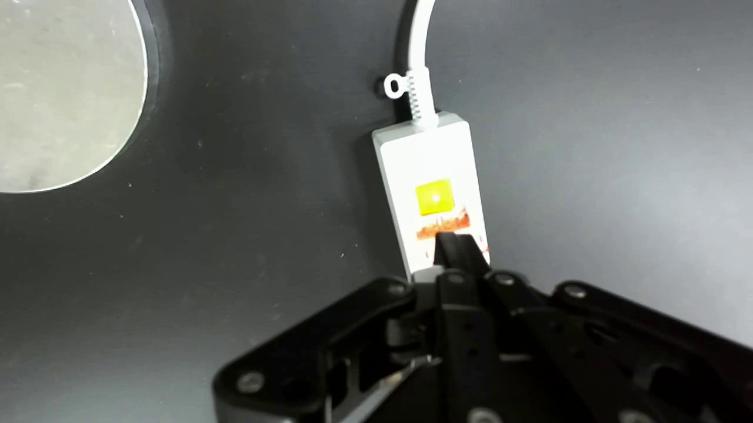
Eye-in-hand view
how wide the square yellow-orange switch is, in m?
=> 0.020 m
